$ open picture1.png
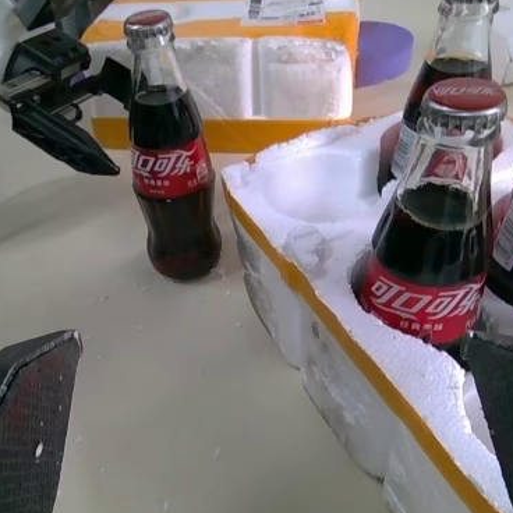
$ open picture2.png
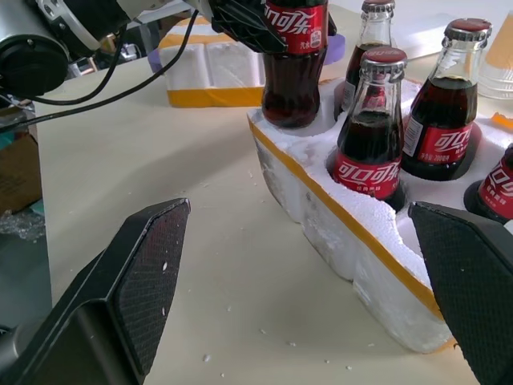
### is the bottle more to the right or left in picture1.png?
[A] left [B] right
A

